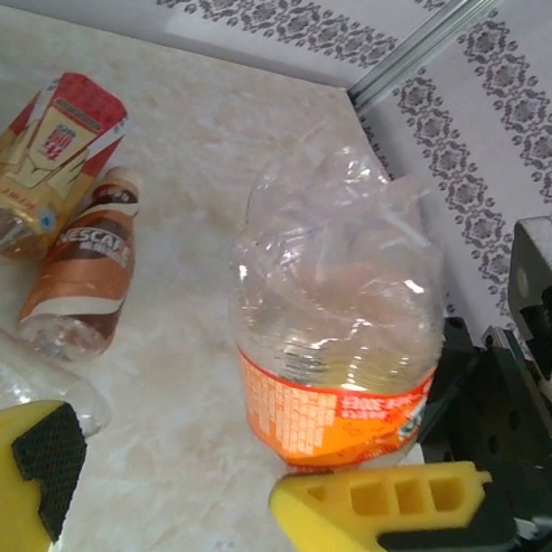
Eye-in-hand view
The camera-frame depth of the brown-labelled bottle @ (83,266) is 333 millimetres.
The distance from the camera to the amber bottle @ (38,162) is 336 millimetres.
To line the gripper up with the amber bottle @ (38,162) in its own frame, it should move 195 millimetres left and 27 millimetres down.
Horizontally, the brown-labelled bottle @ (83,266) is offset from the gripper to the left.
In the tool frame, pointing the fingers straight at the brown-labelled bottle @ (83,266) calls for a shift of 162 millimetres left and 87 millimetres down.
